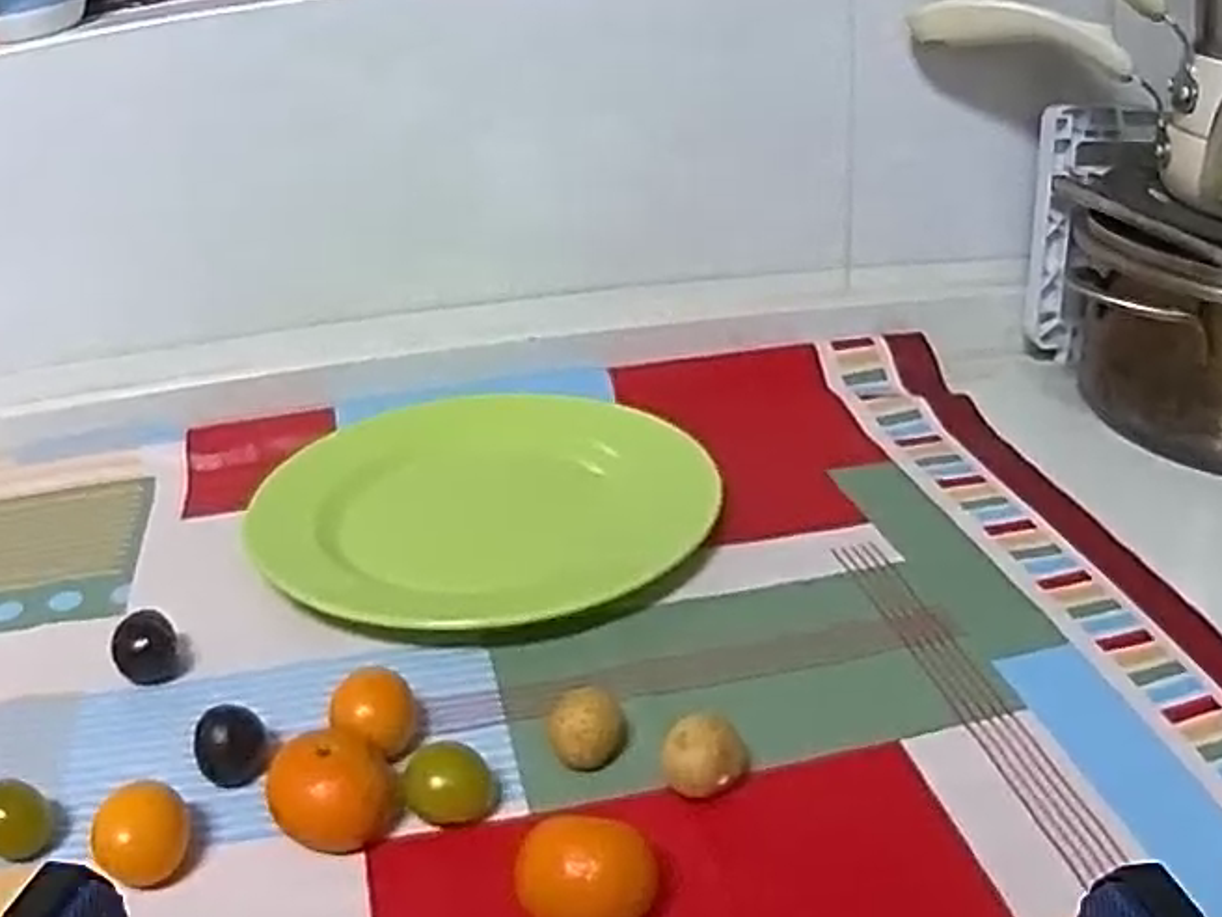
Q: If a hook dragged the green fruit at (10, 815) horizontally until it reached the nearer side edge of the picture, would it move left or right?
A: left
Q: To turn away from the green fruit at (10, 815), should the wrist camera pan right or left?
A: right
Q: Would shoving the smaller orange at (330, 791) leftward bring it closer to the middle of the picture?
A: no
Q: Were the smaller orange at (330, 791) exchanged with an item placed at the very middle of the picture, in which direction, right or left, would the smaller orange at (330, 791) be carried?
A: right
